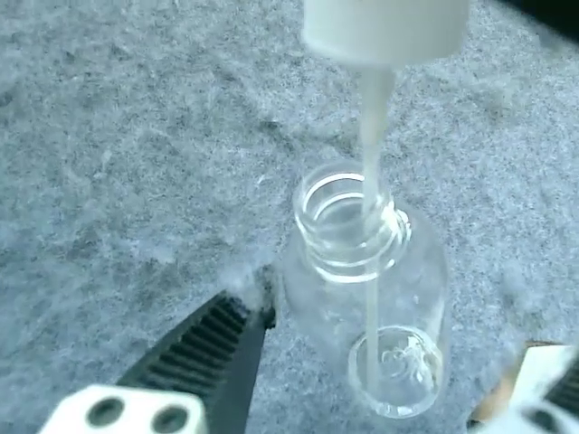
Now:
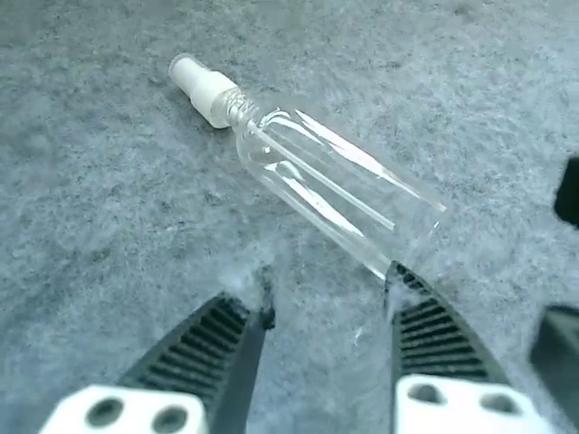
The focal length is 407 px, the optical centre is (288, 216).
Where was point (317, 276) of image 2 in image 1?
[225, 130]
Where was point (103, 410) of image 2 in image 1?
on the gripper
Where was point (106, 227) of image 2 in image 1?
[7, 75]
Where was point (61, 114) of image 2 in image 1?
out of view
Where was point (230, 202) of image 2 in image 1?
[137, 58]
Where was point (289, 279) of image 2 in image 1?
[197, 132]
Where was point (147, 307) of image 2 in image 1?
[55, 150]
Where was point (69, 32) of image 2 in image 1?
out of view
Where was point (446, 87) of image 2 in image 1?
out of view
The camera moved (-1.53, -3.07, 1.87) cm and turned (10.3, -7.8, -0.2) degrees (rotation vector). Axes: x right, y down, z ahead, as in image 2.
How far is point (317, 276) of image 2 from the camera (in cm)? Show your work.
Same point in image 1: (225, 130)
Lens distortion: small
Corrected for the turn = (225, 130) rotated by (-10.3, 7.8, 0.2) degrees = (282, 205)
Parallax in y = 205 - 276 = -71 px
Pixels from centre = 205 - 216 = -11 px
Depth = (focal length * move down - pixels from centre * move ahead) / parallax = (407 * (-3.07) - (-11) * 1.87) / (-71) = (-1249.49 - (-20.57)) / (-71) = -1228.92 / (-71) = 17.3 cm
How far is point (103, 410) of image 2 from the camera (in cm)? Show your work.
Same point in image 1: it moves with the camera, so can't triangulate
Depth by eye ~ 6.9 cm
